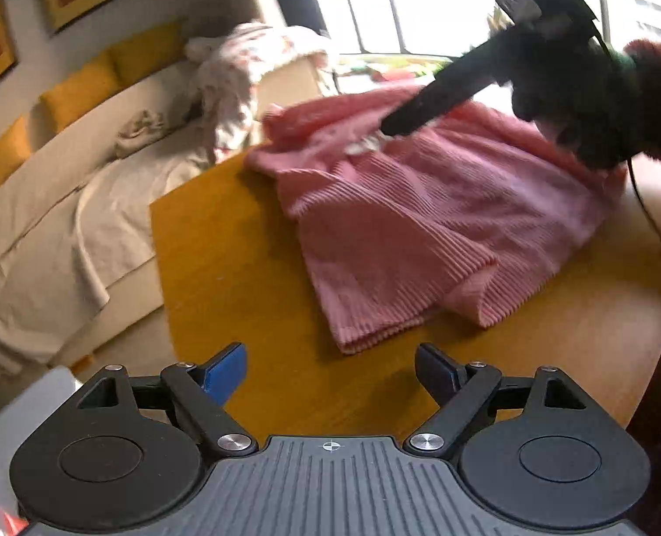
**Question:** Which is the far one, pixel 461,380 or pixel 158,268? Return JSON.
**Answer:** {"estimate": "pixel 158,268"}

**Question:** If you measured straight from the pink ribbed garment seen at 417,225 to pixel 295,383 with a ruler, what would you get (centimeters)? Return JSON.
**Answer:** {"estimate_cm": 12.3}

